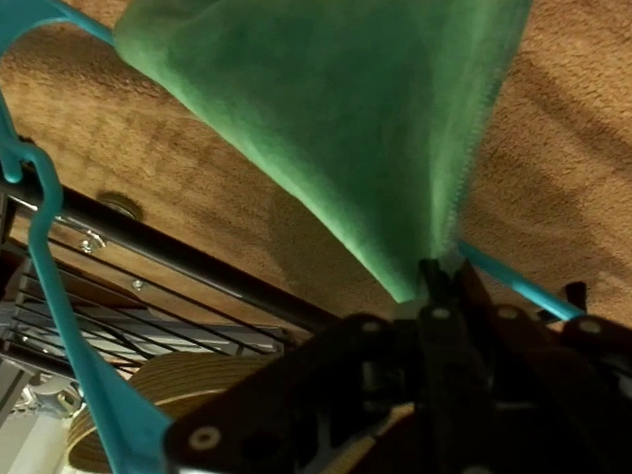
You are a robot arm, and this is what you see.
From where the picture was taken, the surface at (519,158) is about 32 cm away.
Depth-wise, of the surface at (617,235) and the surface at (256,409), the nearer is the surface at (256,409).
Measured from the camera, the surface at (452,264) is 16 cm away.
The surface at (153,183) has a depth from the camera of 44 cm.
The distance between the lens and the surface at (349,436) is 12 cm.
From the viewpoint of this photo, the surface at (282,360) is 11 cm away.
